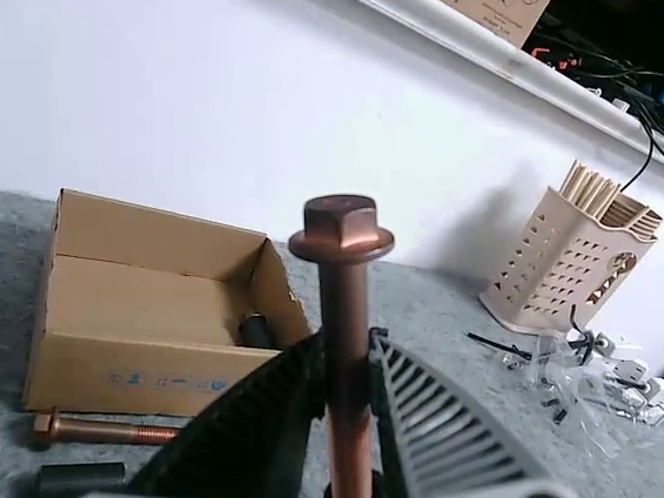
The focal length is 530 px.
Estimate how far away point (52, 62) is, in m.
0.375
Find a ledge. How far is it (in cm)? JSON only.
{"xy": [464, 38], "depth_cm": 48.9}
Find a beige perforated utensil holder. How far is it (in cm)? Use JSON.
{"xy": [569, 260], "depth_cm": 58.7}
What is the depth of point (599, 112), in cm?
61.3
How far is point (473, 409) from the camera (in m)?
0.097
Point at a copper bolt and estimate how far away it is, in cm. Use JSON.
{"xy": [342, 237], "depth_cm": 9.9}
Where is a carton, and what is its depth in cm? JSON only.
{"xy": [148, 290], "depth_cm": 38.0}
